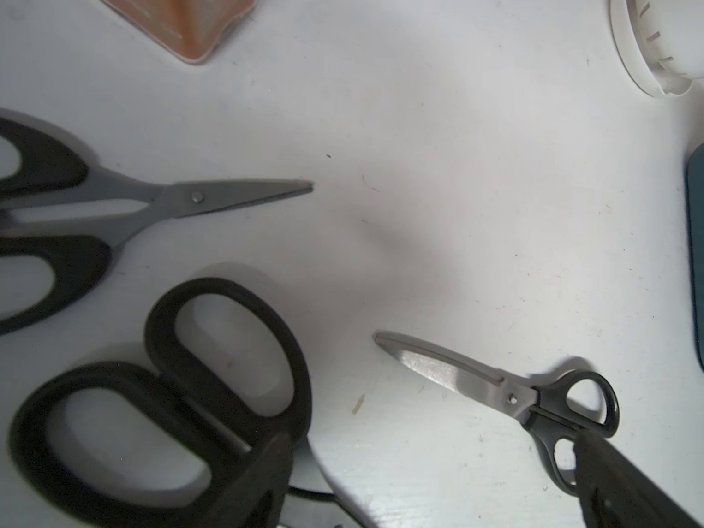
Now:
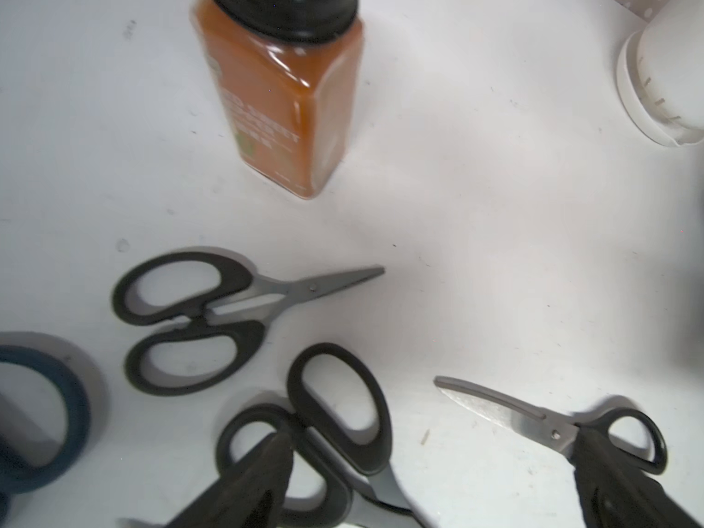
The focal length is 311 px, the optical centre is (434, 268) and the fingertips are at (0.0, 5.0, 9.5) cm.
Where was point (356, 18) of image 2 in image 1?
out of view
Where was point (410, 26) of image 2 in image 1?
out of view
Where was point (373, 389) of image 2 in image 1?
[288, 345]
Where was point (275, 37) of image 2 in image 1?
out of view
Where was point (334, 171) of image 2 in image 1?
[237, 30]
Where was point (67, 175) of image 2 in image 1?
out of view
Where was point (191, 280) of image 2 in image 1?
out of view
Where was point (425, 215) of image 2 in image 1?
[375, 123]
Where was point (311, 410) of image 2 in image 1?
[190, 373]
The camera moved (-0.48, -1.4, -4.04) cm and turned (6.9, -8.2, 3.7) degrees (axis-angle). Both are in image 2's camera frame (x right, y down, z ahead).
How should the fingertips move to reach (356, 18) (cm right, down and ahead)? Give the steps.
In image 1: out of view, so can't triangulate
Estimated depth ≈ 10.5 cm
Right of the camera ≈ -2.6 cm
Down from the camera ≈ -7.9 cm
Offset = (right, down, depth) - fingertips = (-2.6, -7.9, 10.5) - (0.0, 5.0, 9.5) = (-2.6, -12.9, 1.0) cm
Between the fingers? no
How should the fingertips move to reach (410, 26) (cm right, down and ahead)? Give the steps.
In image 1: out of view, so can't triangulate
Estimated depth ≈ 22.9 cm
Right of the camera ≈ -1.7 cm
Down from the camera ≈ -16.7 cm
Offset = (right, down, depth) - fingertips = (-1.7, -16.7, 22.9) - (0.0, 5.0, 9.5) = (-1.7, -21.7, 13.4) cm
Between the fingers? no
